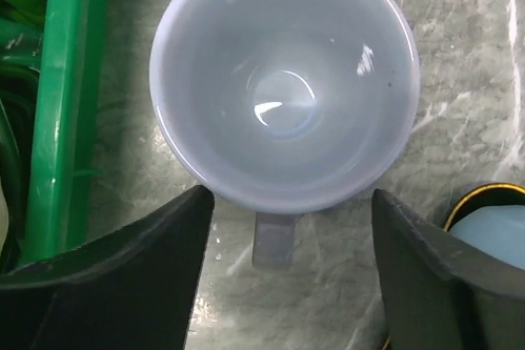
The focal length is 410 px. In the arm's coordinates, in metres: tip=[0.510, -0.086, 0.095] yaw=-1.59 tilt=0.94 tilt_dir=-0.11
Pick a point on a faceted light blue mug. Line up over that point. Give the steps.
Faceted light blue mug: at (285, 67)
Where the gripper would land: (290, 197)
Error right in the image ≈ 0.001 m
Error up in the image ≈ 0.060 m
Image right, in the arm's axes = (cos(yaw), sin(yaw)) = (cos(-1.59), sin(-1.59)) = (-0.019, -1.000)
Image up, in the arm's axes = (-sin(yaw), cos(yaw)) = (1.000, -0.019)
Move = error right × image right + error up × image up = 0.001 × (-0.019, -1.000) + 0.060 × (1.000, -0.019) = (0.060, -0.002) m
Target = tip + move = (0.510, -0.086) + (0.060, -0.002) = (0.570, -0.088) m
Length of the move = √(0.060² + (-0.002)²) = 0.060 m
Lined up before the move (within 0.02 m)? 0.060 ≥ 0.02, so no
